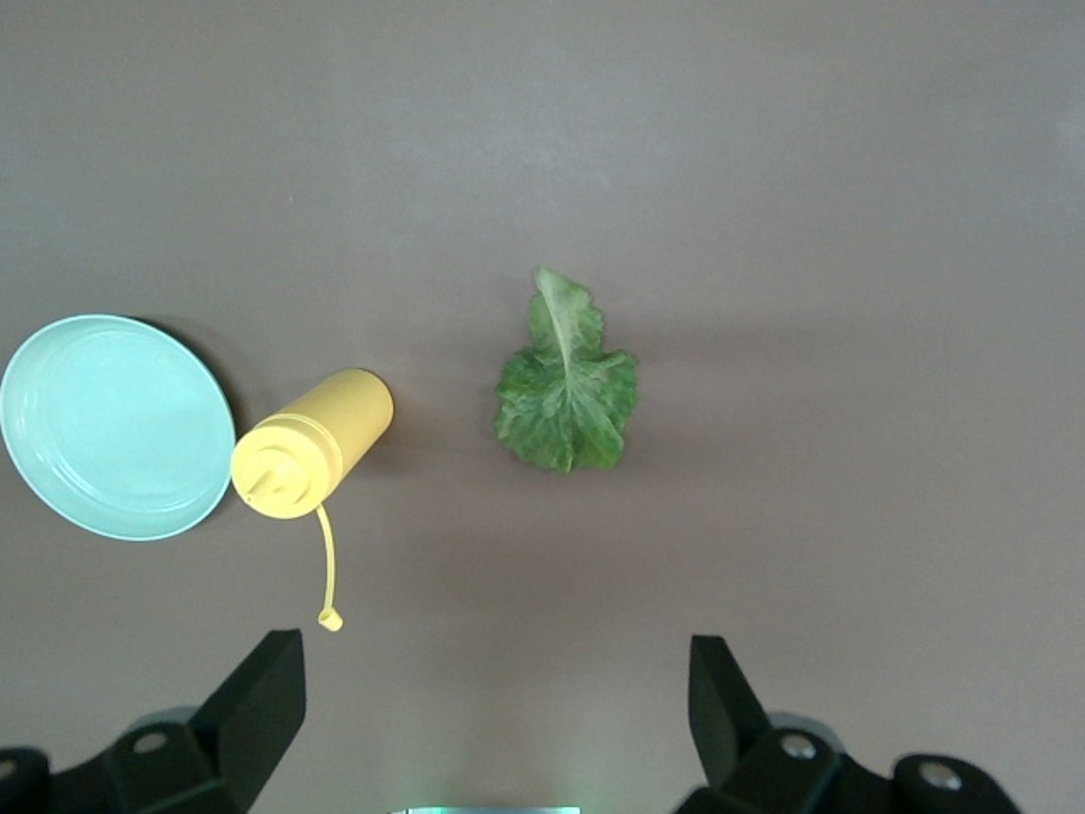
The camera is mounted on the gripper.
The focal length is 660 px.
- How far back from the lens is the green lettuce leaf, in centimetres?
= 53.3
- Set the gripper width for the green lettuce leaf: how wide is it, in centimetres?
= 11.0
